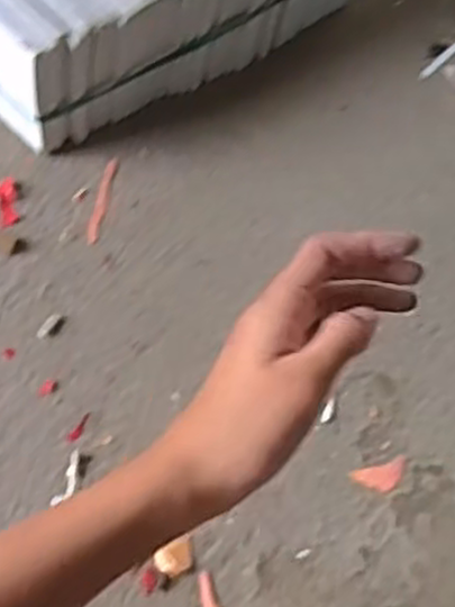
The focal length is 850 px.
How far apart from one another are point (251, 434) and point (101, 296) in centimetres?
42.1

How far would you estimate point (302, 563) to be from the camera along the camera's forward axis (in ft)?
2.117

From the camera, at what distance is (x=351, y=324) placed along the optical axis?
0.337 metres

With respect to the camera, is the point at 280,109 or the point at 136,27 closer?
the point at 136,27

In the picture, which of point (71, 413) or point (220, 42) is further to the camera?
point (220, 42)

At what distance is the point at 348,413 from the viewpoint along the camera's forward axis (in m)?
0.706

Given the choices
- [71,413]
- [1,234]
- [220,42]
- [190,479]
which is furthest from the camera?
[220,42]

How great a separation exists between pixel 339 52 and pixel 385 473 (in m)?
0.453

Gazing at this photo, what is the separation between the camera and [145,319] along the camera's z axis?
0.716 metres

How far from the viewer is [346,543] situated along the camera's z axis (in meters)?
0.656

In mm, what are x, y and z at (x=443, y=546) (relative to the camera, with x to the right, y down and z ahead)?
(158, 178, 670)

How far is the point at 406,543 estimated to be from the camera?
0.667 m

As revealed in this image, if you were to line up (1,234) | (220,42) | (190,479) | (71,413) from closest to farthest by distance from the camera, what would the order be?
(190,479) → (71,413) → (1,234) → (220,42)

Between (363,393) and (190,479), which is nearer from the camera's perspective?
(190,479)

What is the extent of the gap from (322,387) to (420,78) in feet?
2.169

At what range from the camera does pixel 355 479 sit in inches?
26.84

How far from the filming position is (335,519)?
0.664 m

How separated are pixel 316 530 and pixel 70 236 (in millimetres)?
314

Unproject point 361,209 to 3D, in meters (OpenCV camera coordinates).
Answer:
(0.124, -0.088, 0.795)

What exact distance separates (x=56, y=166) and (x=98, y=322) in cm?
16.7

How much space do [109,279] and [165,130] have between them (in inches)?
7.17

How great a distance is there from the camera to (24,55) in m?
0.669

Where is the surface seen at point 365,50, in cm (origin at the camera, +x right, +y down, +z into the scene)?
(15.0, -27.5, 91.0)
